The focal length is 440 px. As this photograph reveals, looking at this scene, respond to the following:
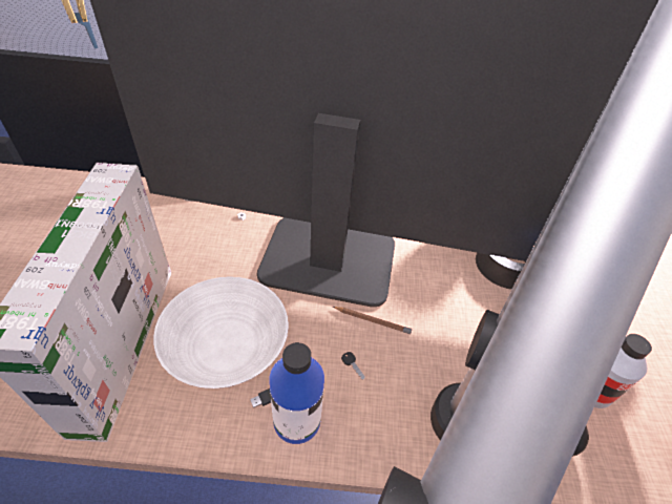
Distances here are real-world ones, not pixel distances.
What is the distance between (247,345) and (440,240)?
1.090 ft

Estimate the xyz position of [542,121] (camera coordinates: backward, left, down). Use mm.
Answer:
(-522, -244, -154)

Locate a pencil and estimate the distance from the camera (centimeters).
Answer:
(375, 319), 68.2 centimeters

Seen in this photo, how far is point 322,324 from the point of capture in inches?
26.79

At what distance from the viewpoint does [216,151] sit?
0.647 metres

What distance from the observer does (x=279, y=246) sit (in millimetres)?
775

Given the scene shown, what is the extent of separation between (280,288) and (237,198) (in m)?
0.159

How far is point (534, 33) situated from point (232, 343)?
540 mm

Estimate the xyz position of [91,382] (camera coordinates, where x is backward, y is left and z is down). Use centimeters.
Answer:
(-49.5, 27.3, 14.6)

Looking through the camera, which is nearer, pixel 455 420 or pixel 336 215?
pixel 455 420

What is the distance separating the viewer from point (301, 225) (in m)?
0.815

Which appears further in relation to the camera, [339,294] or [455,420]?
[339,294]

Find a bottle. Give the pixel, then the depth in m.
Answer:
(296, 394), 0.469 m

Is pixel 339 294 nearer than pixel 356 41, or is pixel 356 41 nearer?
pixel 356 41

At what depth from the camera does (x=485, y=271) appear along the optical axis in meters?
0.762

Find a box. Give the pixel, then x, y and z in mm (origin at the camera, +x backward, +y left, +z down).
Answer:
[85,306], at (-471, 267, 58)

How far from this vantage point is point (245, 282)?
668 millimetres

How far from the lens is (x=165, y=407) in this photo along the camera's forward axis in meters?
0.577

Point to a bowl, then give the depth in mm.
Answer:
[221,332], 655 mm

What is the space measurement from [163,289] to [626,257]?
0.649m

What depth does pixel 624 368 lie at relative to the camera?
1.817ft
